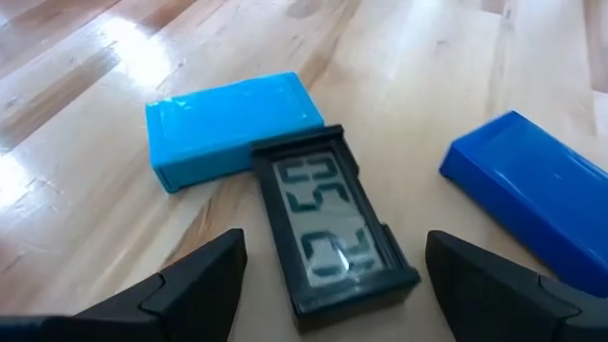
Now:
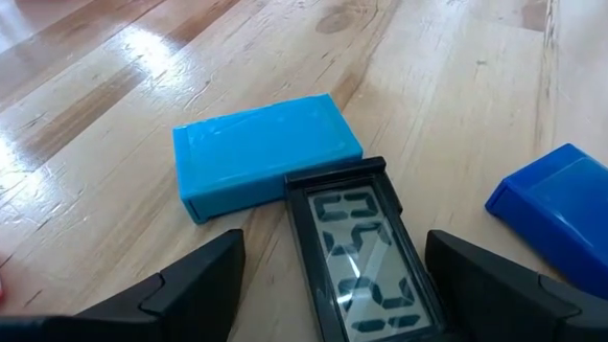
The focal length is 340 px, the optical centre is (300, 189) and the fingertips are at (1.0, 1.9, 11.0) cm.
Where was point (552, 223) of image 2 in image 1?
[496, 180]
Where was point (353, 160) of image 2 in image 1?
[314, 129]
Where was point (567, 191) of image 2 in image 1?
[511, 153]
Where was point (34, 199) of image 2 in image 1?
[12, 175]
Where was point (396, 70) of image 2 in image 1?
[362, 51]
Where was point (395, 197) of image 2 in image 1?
[352, 159]
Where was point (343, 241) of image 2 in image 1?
[305, 200]
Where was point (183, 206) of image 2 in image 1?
[155, 175]
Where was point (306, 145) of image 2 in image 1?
[273, 117]
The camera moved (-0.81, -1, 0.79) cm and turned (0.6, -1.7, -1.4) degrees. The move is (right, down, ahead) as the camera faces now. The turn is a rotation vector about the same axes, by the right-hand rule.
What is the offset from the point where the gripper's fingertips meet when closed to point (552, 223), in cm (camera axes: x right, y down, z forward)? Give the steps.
In image 1: (496, 180)
Lens distortion: small
With the camera's turn undone = (496, 180) rotated by (-0.6, 1.7, 1.4) degrees = (510, 188)
Shift in x = 510 - 552 = -42 px
Pixels from centre = 510 - 300 = 210 px
Depth = (focal length · move right - pixels from centre · move ahead) / shift = (340 · (-0.81) - 210 · 0.79) / (-42) = (-275.4 - 165.9) / (-42) = -441.3 / (-42) = 10.5 cm
Right of the camera = (x - centre x) · depth / focal length = (552 - 300) · 10.5 / 340 = 7.8 cm
Down from the camera = (y - centre y) · depth / focal length = (223 - 189) · 10.5 / 340 = 1.1 cm
Offset = (right, down, depth) - fingertips = (7.8, 1.1, 10.5) - (1.0, 1.9, 11.0) = (6.8, -0.8, -0.5) cm
Would closing now pinch that exact spot? no
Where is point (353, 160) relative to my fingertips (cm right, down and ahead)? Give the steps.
In image 1: (314, 129)
Lens distortion: small
With the camera's turn undone = (314, 129) rotated by (-0.6, 1.7, 1.4) degrees = (326, 133)
Shift in x = 326 - 353 = -27 px
Pixels from centre = 326 - 300 = 26 px
Depth = (focal length · move right - pixels from centre · move ahead) / shift = (340 · (-0.81) - 26 · 0.79) / (-27) = (-275.4 - 20.54) / (-27) = -295.94 / (-27) = 11.0 cm
Right of the camera = (x - centre x) · depth / focal length = (353 - 300) · 11.0 / 340 = 1.7 cm
Down from the camera = (y - centre y) · depth / focal length = (160 - 189) · 11.0 / 340 = -0.9 cm
Offset = (right, down, depth) - fingertips = (1.7, -0.9, 11.0) - (1.0, 1.9, 11.0) = (0.7, -2.8, 0.0) cm
Would closing now pinch that exact spot? no
